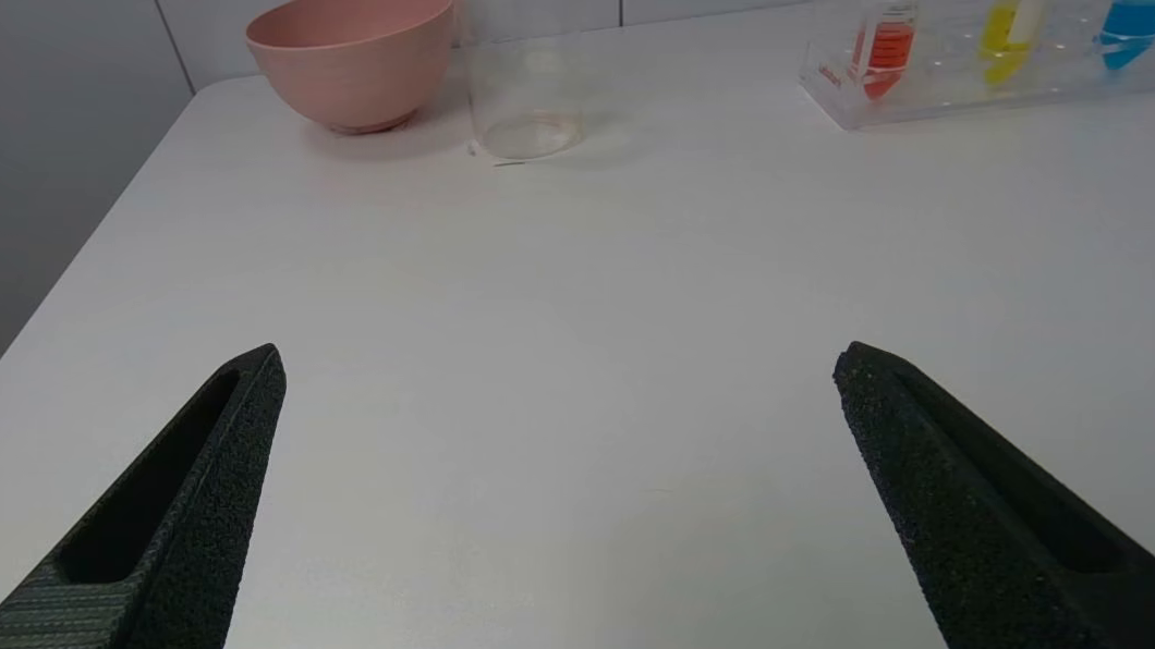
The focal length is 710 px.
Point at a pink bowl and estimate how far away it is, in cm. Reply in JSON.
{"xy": [349, 52], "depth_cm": 44.6}
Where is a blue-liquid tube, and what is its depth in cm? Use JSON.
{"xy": [1129, 39], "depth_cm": 41.4}
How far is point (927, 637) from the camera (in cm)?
21.0
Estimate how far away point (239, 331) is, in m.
0.361
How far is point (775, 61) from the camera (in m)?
0.506
